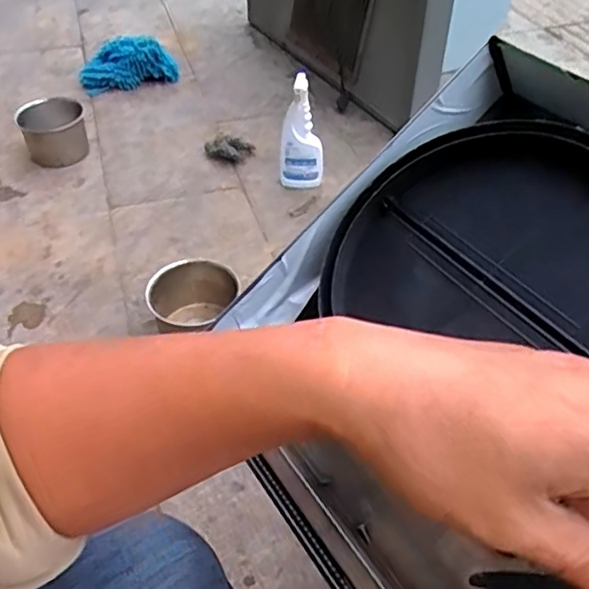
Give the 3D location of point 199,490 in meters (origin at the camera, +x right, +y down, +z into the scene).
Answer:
(-0.134, 0.276, 0.866)

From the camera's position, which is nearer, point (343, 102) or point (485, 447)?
point (485, 447)

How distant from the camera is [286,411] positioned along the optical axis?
211mm

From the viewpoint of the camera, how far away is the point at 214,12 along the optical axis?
2.488 meters

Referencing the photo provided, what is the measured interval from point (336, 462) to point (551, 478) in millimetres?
261

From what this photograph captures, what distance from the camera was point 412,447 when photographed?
0.196 m

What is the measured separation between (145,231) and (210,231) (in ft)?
0.438

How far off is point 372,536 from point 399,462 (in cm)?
21.7

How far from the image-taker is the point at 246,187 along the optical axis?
1452mm

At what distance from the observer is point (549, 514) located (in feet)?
0.622

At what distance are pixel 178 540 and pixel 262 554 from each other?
1.615 ft

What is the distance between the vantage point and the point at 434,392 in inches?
7.67

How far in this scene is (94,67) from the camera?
170.2 cm

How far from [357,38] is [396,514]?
1.500 meters

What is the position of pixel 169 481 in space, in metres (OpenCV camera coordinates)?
(-0.052, 0.078, 0.257)

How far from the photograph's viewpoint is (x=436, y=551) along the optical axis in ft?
1.210

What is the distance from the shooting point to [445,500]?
19.1cm

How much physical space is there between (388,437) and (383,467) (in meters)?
0.011

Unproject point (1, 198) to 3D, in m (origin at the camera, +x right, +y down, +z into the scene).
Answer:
(-0.644, -0.212, 1.348)

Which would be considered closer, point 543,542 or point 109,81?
point 543,542

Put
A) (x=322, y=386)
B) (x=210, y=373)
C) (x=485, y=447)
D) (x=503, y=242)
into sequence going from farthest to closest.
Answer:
(x=503, y=242)
(x=210, y=373)
(x=322, y=386)
(x=485, y=447)

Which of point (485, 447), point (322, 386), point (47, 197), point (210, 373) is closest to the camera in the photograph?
point (485, 447)

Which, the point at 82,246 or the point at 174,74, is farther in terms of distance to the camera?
the point at 174,74
